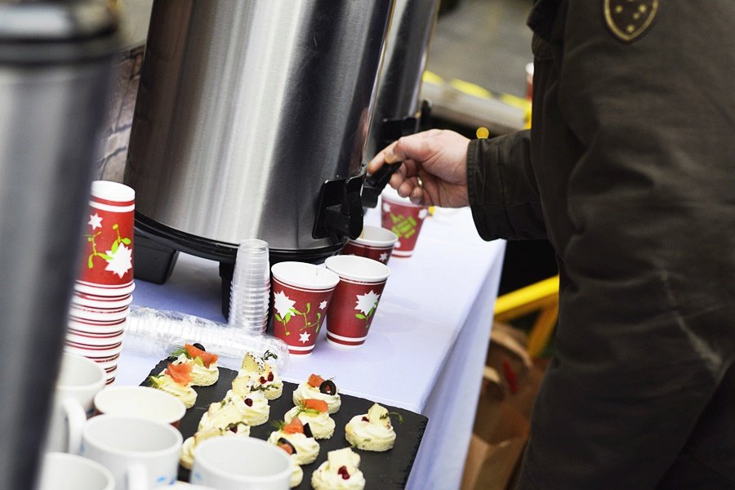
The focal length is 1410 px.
The estimated depth of the clear plastic cup stack at column 251, row 287 from the camera is 1423mm.
Depth-wise, the stack of red paper cups at column 104, row 277 exceeds the white ceramic mug at column 73, row 402 by 172mm.
The camera's distance to the red paper cup at column 109, row 239 comes out to 1224mm.
The surface at column 576, row 371 is at a depth of 1202mm.
